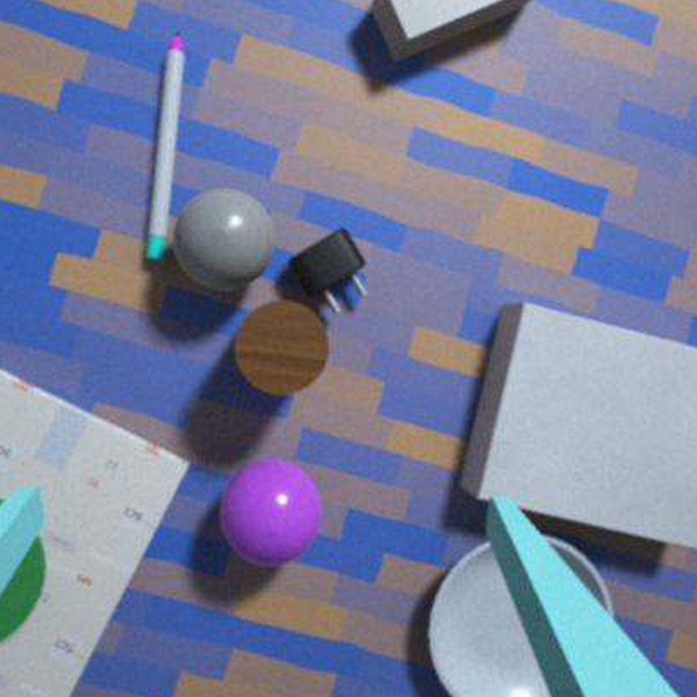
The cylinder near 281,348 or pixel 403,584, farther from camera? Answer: Pixel 403,584
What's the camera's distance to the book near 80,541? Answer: ~35 centimetres
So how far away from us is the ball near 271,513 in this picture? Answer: ~32 centimetres
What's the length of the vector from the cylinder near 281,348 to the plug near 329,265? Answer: ~7 centimetres
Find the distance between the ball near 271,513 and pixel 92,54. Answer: ~28 centimetres
